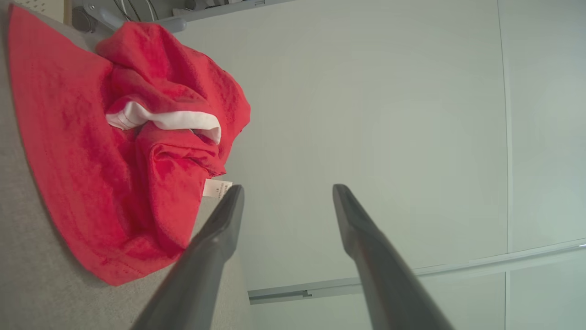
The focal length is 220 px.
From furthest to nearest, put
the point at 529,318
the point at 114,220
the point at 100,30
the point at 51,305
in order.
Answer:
the point at 529,318
the point at 100,30
the point at 114,220
the point at 51,305

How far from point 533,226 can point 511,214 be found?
111 millimetres

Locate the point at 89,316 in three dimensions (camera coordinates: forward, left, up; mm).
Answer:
(147, 141, -97)

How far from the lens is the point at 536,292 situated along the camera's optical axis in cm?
82.0

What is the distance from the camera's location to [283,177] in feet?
2.523

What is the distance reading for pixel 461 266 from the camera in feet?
2.636

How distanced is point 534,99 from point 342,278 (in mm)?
890

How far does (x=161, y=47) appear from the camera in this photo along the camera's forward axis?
0.834 feet

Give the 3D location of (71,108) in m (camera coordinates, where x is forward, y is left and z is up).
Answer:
(0.165, 0.171, 0.052)

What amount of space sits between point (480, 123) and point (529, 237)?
0.475 meters

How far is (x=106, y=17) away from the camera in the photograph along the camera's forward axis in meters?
0.680

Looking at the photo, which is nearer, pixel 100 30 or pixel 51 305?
pixel 51 305

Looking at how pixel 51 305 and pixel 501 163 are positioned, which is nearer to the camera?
pixel 51 305

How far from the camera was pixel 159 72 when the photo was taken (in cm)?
25.0

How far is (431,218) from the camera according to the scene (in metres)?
0.779

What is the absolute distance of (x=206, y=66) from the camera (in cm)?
29.3

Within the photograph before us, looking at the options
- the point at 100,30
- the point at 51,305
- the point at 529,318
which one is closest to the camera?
the point at 51,305

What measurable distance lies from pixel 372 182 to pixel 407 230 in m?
0.215

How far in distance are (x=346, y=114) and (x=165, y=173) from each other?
25.16 inches

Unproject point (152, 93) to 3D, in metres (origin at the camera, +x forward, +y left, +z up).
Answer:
(0.208, 0.133, 0.078)

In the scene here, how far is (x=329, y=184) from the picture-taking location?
30.21 inches

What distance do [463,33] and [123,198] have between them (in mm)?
948
